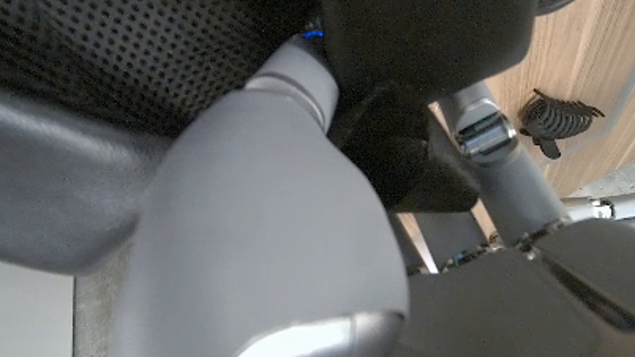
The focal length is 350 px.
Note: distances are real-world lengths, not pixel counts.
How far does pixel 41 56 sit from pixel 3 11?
0.46 inches

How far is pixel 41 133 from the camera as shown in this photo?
10.8 centimetres

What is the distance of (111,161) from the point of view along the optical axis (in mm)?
120

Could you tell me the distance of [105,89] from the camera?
11.7 cm

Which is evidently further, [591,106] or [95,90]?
[591,106]

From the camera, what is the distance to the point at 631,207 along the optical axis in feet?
0.940

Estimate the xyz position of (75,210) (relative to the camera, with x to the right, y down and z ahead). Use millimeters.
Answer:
(-82, 10, 126)

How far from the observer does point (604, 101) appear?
1.350 feet

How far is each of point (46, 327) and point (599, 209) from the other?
50.88 inches

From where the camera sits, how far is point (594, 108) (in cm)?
37.9

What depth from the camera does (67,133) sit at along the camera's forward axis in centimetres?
11.2

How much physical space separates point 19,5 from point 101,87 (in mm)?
25

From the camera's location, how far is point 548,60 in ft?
1.028

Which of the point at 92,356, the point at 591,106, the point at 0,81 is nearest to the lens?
the point at 0,81

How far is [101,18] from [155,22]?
0.044 feet

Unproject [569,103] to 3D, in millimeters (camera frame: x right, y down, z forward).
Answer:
(280, -76, 370)

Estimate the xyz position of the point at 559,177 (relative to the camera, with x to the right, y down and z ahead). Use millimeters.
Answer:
(416, -1, 569)

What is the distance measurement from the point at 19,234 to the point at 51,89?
0.049 meters

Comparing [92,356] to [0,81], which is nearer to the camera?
[0,81]

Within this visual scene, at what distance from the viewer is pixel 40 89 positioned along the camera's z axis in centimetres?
11.0

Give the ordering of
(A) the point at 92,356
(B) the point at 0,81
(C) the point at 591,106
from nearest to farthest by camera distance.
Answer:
(B) the point at 0,81 → (C) the point at 591,106 → (A) the point at 92,356

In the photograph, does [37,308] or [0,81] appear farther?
[37,308]

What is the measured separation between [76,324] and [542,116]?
4.241ft
